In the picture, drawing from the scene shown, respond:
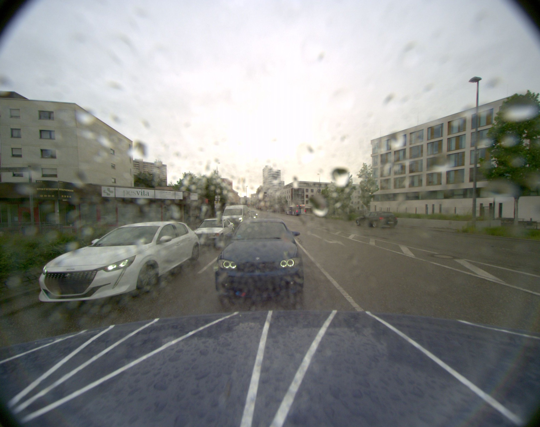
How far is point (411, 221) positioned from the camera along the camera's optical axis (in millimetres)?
16757

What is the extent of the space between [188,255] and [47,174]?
1474 inches

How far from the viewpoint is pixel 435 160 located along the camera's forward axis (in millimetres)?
40438

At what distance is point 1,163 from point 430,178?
79.8 m

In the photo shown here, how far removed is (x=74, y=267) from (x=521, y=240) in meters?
17.0

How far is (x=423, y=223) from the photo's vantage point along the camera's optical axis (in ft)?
51.7

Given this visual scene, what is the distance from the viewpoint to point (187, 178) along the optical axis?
44.3 m

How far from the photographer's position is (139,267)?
3.78m

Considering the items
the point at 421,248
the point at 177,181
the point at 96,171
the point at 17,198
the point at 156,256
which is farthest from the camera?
the point at 177,181

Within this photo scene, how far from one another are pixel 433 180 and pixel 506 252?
42.7 metres

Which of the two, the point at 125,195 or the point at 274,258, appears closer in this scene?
the point at 274,258

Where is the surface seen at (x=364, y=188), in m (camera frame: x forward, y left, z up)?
(24.02, -11.86, 3.42)

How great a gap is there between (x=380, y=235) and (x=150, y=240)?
12666 millimetres

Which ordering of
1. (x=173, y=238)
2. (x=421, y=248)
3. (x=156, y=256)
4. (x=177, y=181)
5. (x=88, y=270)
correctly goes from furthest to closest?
(x=177, y=181)
(x=421, y=248)
(x=173, y=238)
(x=156, y=256)
(x=88, y=270)

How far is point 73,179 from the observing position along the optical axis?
2797cm

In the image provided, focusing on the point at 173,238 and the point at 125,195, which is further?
the point at 125,195

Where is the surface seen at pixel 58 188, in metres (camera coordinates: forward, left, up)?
(10.51, 11.79, 1.49)

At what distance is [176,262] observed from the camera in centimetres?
526

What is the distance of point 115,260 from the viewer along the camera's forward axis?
369cm

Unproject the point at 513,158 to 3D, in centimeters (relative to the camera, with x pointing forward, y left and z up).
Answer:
(1033, -1321, 309)

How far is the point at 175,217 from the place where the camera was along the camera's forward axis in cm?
2429

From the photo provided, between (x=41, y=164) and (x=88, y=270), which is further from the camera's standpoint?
(x=41, y=164)

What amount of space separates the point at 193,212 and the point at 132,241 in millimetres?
31315
